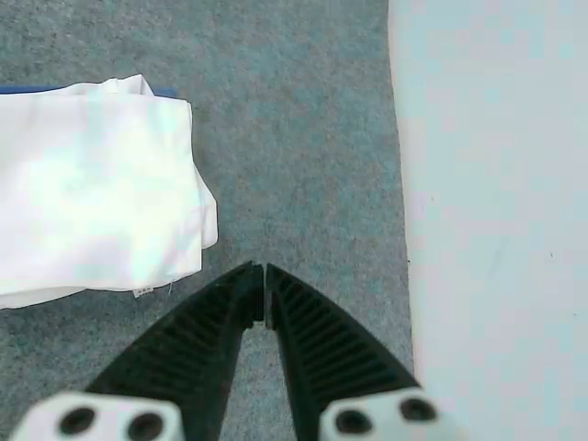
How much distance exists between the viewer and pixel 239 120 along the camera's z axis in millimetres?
385

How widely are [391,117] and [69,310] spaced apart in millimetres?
384

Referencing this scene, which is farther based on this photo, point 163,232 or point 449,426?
point 163,232

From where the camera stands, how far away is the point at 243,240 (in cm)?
36.8

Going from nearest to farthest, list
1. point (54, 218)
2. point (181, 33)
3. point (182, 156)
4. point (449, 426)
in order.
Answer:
point (449, 426)
point (54, 218)
point (182, 156)
point (181, 33)

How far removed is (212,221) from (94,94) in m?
0.119

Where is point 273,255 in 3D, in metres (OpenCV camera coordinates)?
(-0.014, 0.037, 0.381)

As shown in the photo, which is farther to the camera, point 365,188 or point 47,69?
point 365,188

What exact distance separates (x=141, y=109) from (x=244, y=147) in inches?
4.30

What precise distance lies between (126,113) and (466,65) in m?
0.333

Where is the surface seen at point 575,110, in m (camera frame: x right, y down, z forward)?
(0.235, -0.086, 0.343)

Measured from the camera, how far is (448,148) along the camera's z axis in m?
0.437

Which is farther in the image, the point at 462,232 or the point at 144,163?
the point at 462,232

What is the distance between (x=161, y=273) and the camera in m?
0.279

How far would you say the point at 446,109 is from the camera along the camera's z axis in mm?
441

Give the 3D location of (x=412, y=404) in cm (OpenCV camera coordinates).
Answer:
(2.3, 3.6, 7.9)

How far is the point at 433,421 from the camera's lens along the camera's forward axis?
0.074m

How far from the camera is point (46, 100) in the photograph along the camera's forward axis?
0.908 ft

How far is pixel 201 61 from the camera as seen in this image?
37.5cm

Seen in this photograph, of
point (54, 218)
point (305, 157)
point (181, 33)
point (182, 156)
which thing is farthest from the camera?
point (305, 157)

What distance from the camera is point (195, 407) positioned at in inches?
3.12

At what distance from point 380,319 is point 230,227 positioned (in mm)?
190

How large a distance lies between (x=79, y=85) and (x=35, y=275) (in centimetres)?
13.7
